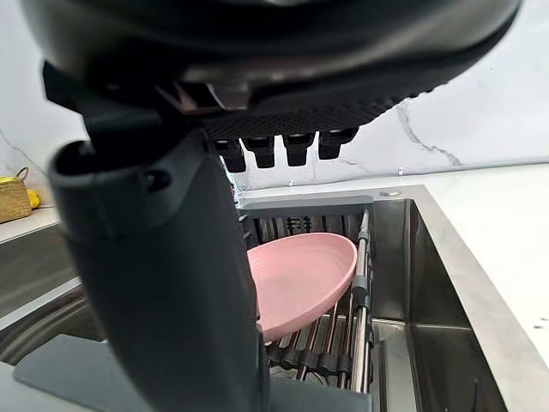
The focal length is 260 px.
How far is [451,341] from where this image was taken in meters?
0.154

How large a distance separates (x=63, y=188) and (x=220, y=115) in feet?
0.136

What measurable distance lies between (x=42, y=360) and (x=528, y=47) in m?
0.613

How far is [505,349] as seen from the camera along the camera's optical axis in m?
0.110

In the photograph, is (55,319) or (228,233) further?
(55,319)

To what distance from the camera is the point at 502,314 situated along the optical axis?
13.2 cm

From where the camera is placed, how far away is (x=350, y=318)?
0.191 metres

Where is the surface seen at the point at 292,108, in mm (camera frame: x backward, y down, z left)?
(-70, -28, -4)

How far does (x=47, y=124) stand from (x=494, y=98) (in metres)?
1.035

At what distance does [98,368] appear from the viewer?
13.6 centimetres

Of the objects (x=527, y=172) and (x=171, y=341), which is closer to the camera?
(x=171, y=341)

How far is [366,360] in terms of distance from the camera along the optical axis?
0.158 metres

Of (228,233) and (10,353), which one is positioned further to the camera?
(10,353)

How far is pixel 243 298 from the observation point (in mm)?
67

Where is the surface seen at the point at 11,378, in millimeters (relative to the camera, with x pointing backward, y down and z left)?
(-131, 89, 142)

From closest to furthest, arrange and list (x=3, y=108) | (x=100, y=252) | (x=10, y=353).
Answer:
(x=100, y=252), (x=10, y=353), (x=3, y=108)

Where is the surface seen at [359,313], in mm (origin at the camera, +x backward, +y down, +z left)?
(-183, 73, -57)

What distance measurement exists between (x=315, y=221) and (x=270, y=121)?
0.305 meters

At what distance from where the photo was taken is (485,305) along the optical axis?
0.452 ft

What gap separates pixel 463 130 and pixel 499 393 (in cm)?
42.8

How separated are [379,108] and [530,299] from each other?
17.9cm

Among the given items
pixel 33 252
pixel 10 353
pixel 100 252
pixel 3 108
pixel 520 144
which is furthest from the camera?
pixel 3 108

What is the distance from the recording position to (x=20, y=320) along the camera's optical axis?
0.223 metres
